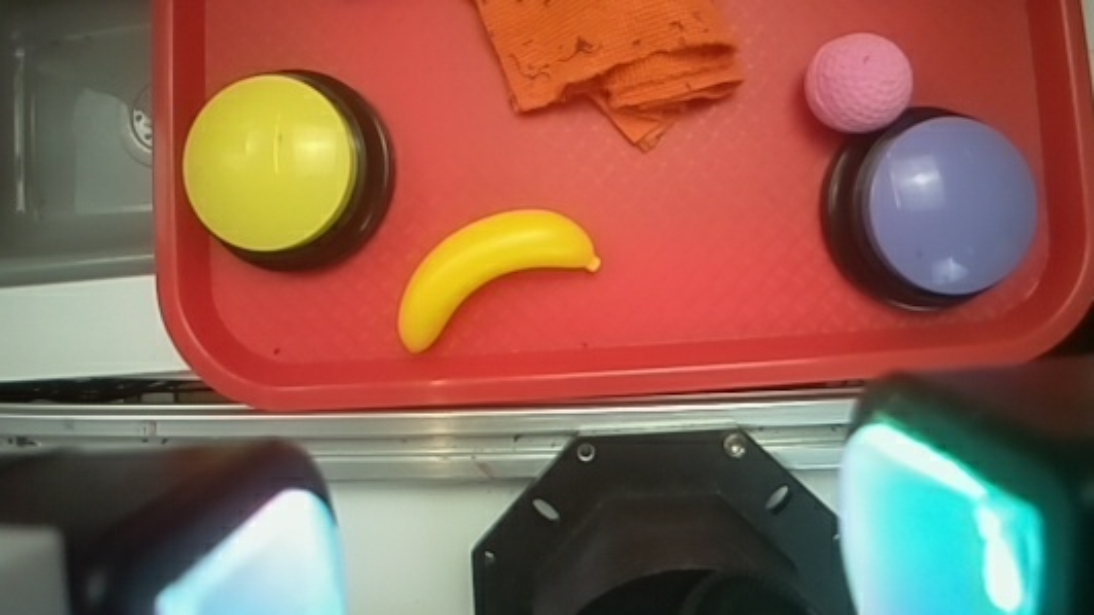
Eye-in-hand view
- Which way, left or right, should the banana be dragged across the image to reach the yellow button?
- Left
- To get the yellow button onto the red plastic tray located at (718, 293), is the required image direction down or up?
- Down
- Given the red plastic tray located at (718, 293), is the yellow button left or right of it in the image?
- Left
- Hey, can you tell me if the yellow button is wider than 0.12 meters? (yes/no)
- No
